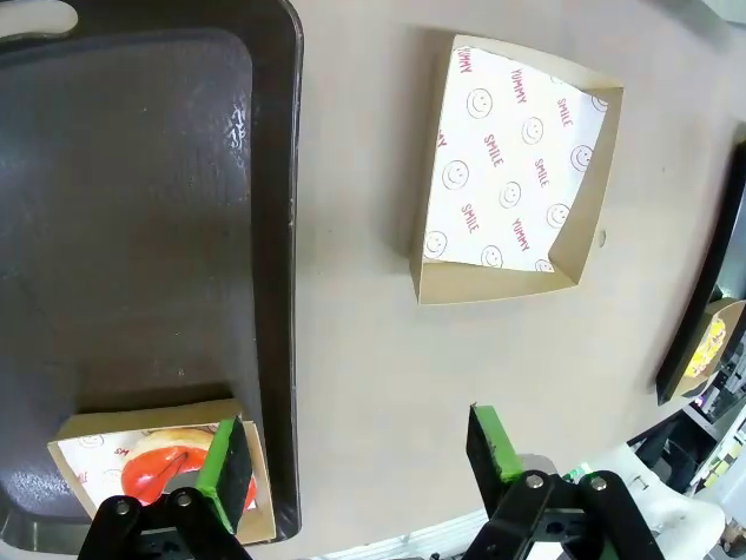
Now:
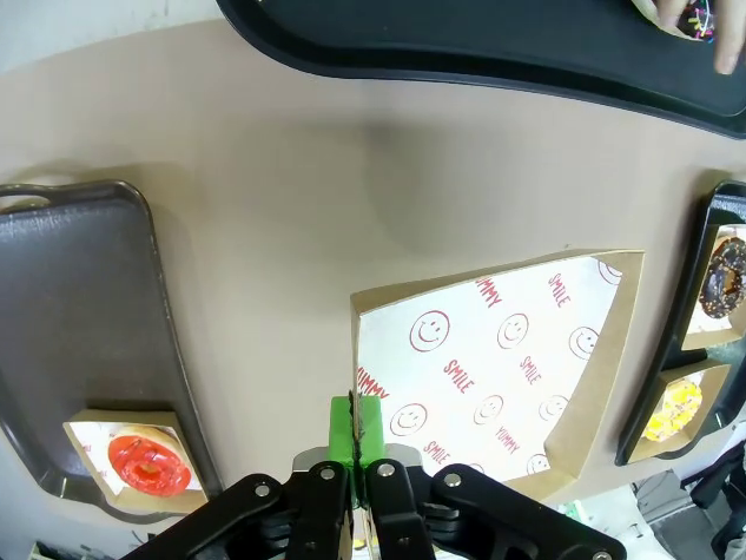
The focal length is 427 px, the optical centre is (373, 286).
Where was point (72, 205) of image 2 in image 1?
[115, 37]
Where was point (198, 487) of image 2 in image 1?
[260, 506]
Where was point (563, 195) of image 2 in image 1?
[671, 122]
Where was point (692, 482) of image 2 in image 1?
[636, 443]
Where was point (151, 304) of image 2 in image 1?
[231, 215]
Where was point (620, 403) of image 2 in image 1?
[666, 341]
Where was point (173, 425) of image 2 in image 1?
[244, 417]
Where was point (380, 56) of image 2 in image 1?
out of view
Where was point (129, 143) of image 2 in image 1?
out of view
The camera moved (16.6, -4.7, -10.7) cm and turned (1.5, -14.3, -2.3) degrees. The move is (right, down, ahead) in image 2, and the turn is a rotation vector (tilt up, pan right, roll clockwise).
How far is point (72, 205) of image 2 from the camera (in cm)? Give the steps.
Same point in image 1: (115, 37)
Lens distortion: too large to triangulate
Estimated depth ~ 27.5 cm
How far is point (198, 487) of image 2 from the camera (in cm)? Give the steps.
Same point in image 1: (260, 506)
Lens distortion: too large to triangulate
Estimated depth ~ 39.2 cm
